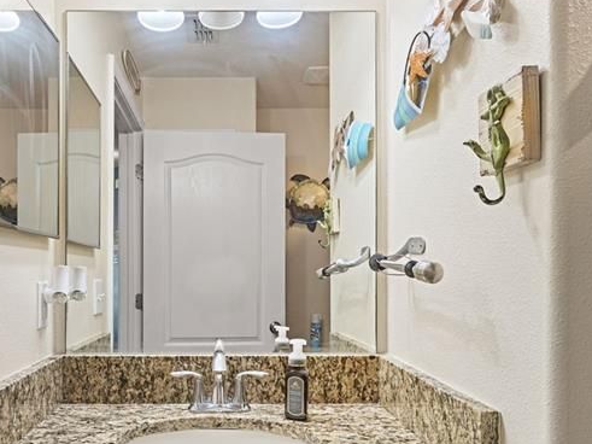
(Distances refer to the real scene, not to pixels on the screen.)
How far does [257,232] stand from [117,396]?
1.79 ft

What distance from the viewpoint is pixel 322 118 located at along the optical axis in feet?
5.65

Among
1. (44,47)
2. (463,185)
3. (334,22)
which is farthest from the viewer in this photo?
(334,22)

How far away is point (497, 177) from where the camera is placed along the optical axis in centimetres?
99

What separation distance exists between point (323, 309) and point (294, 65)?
0.63 meters

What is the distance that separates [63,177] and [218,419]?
71cm

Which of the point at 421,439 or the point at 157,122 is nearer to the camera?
the point at 421,439

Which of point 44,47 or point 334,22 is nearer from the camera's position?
point 44,47

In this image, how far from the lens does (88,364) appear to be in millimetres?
1568

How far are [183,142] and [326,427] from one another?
79cm

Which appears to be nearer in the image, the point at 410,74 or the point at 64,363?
the point at 410,74

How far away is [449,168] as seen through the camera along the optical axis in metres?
1.25

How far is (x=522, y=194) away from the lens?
3.11ft

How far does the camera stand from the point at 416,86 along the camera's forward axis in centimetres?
129

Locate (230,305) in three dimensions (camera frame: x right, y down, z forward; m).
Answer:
(-0.17, 0.22, 1.67)

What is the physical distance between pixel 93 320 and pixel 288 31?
893mm

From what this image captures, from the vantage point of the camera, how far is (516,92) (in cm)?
92

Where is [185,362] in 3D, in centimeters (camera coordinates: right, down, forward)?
(-28, 35, 160)

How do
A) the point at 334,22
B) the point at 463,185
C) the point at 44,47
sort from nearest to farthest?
the point at 463,185
the point at 44,47
the point at 334,22

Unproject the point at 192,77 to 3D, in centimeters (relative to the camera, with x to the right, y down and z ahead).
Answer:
(-27, -37, 170)

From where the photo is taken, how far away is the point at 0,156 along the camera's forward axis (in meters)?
1.18

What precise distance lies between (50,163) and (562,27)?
1095 millimetres

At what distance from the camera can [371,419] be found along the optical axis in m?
1.47
